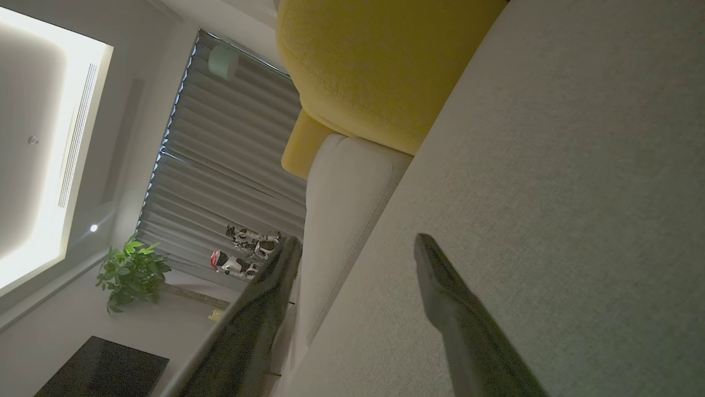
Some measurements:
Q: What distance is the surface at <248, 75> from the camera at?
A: 3561 millimeters
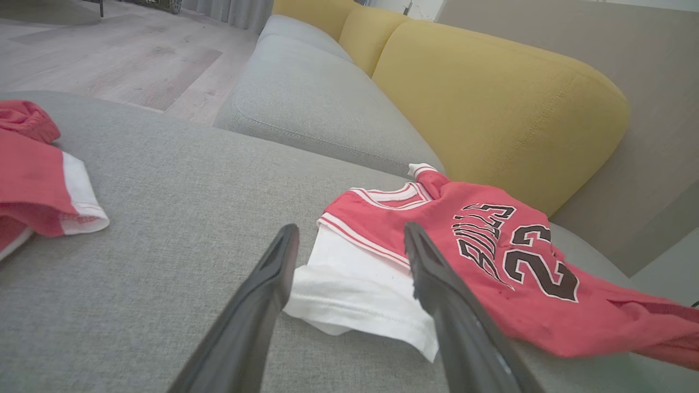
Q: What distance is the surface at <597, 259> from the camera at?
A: 518 millimeters
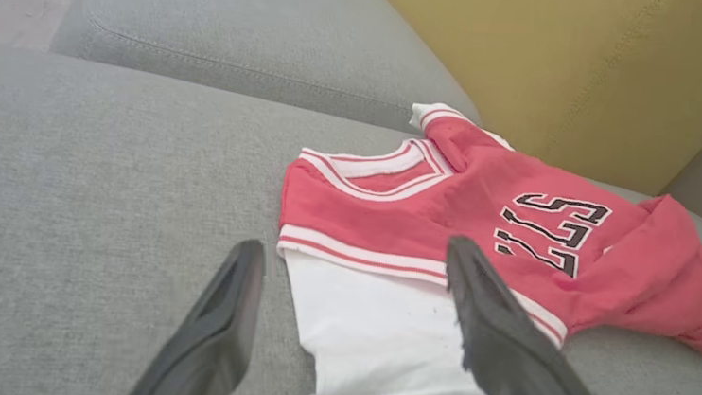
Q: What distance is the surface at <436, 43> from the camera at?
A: 915 millimeters
